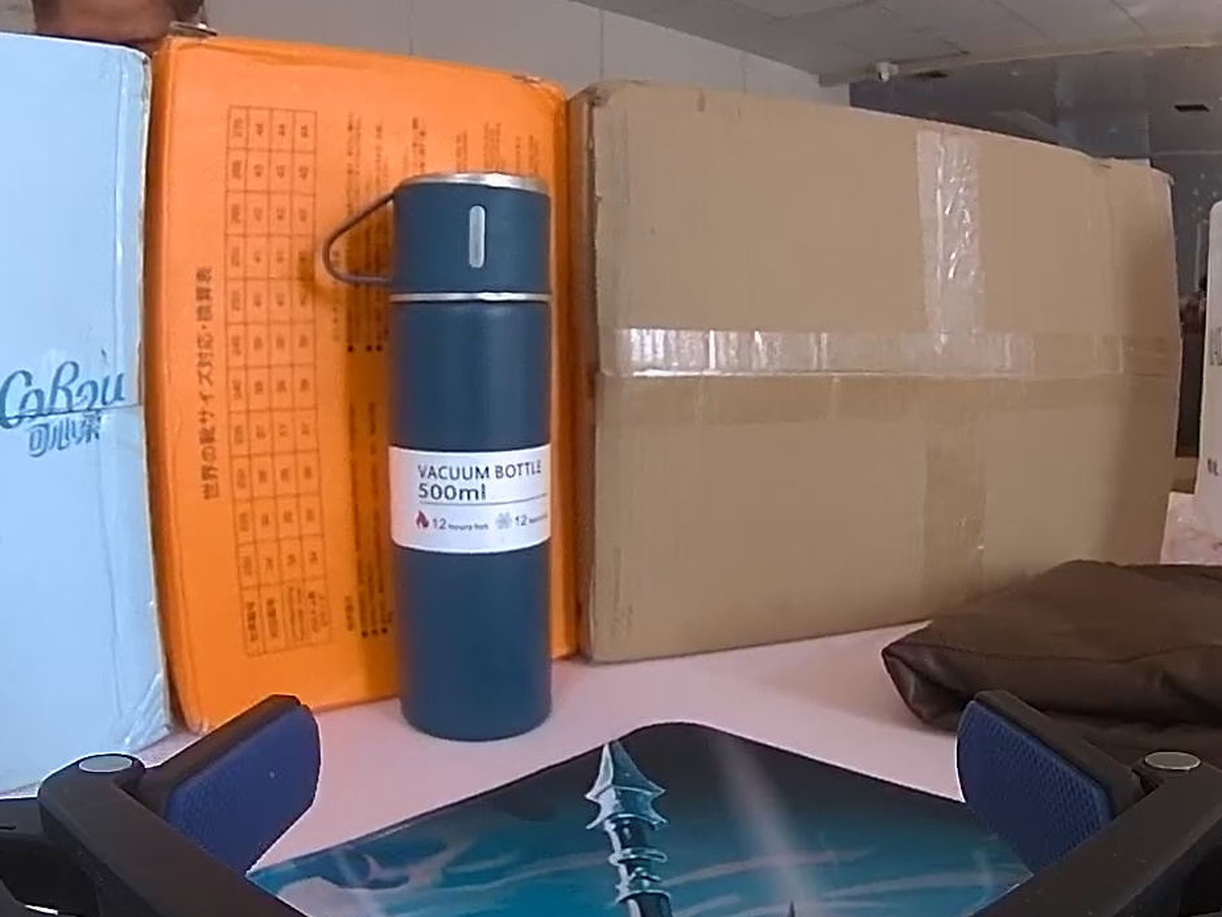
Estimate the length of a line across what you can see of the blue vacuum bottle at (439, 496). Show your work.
True size ≈ 22.5 cm
Edge pixels: (436, 175), (442, 737)
Apparent size = √((442 − 436)² + (737 − 175)²) = 562 px
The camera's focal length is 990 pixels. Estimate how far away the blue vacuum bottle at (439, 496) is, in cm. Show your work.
Distance from the camera = focal length × true size ÷ apparent size = 990 × 22.5 ÷ 562 = 39.6 cm
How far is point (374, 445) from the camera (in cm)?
41.9
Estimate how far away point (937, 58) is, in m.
5.249
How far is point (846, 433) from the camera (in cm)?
50.6
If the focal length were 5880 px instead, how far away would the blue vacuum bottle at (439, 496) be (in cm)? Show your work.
Distance from the camera = focal length × true size ÷ apparent size = 5880 × 22.5 ÷ 562 = 235.4 cm
